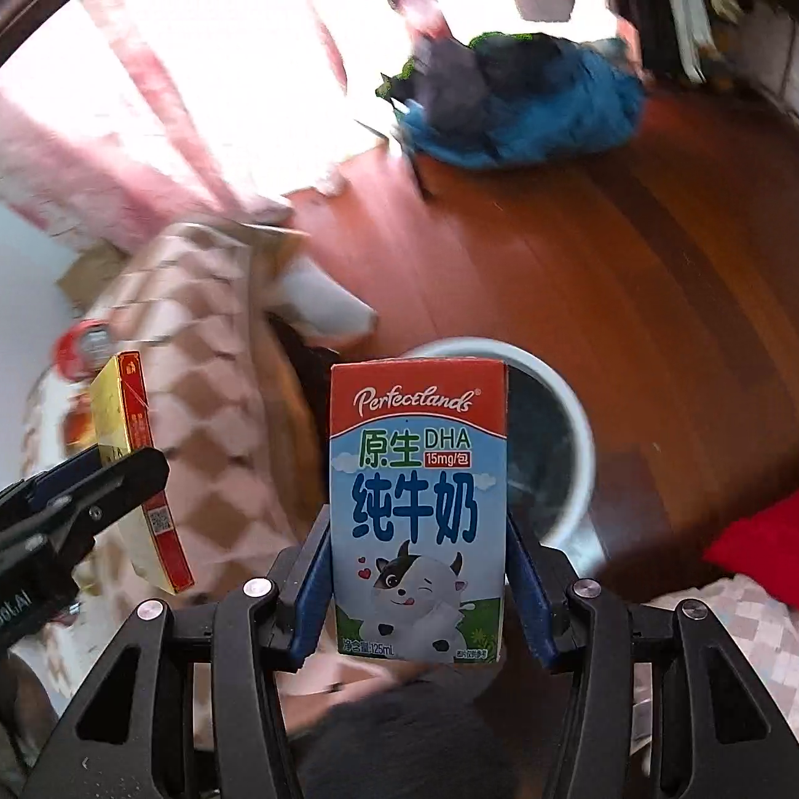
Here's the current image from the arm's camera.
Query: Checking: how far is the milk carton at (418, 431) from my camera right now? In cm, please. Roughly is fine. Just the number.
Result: 11
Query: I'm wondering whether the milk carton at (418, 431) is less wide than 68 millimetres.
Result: Yes.
